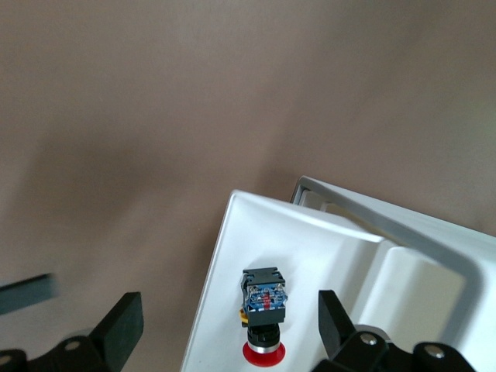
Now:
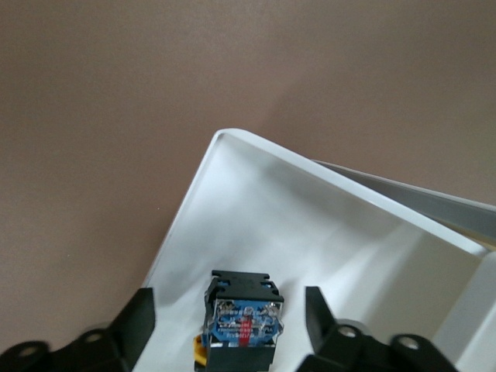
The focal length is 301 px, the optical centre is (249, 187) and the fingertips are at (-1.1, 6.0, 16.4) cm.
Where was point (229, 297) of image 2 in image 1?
[254, 284]
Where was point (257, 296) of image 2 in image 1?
[270, 281]
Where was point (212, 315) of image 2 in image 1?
[247, 295]
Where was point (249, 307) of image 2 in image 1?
[266, 287]
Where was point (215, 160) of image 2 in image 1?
[234, 210]
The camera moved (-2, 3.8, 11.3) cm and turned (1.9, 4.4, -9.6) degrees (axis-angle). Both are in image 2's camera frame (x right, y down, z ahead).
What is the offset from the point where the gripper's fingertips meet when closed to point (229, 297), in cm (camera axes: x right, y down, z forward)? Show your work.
Same point in image 1: (254, 284)
Lens distortion: small, but the point shifts too little to triangulate reliably
Depth ≈ 15.0 cm
Right of the camera = (x − centre x) × depth / focal length = (229 − 249) × 15.0 / 301 = -1.0 cm
Down from the camera = (y − centre y) × depth / focal length = (297 − 187) × 15.0 / 301 = 5.5 cm
Offset = (right, down, depth) − fingertips = (-1.0, 5.5, 15.0) − (-1.1, 6.0, 16.4) = (0.1, -0.5, -1.4) cm
If I closed now, would that point be between the fingertips? yes
